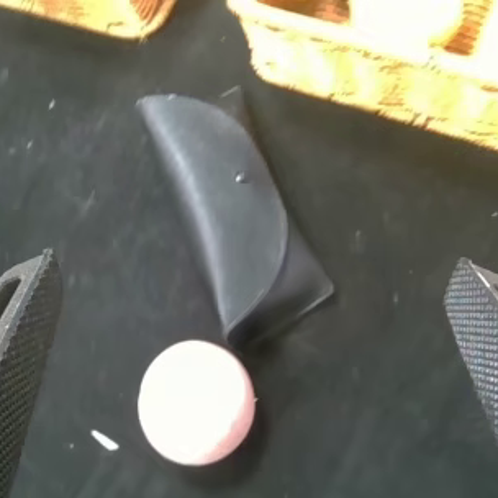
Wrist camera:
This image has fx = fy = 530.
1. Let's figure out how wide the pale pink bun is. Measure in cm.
6.4 cm.
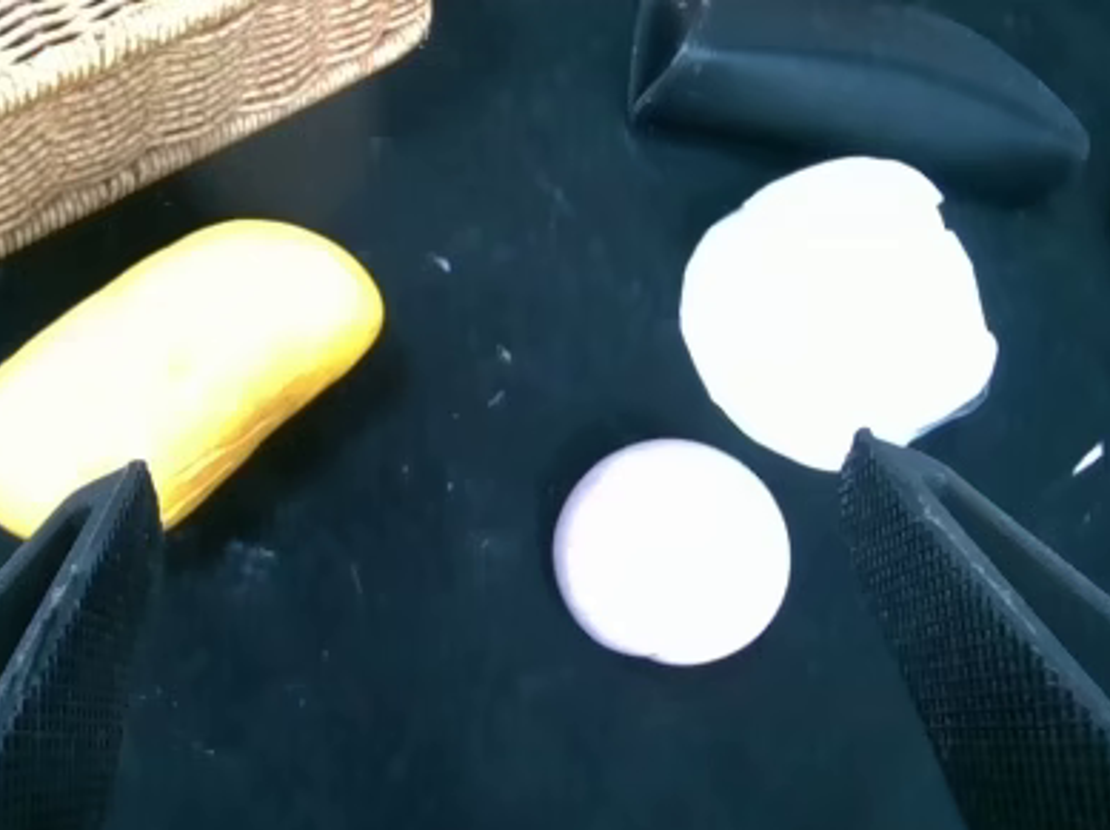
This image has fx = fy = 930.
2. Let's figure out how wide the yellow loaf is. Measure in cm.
5.6 cm.
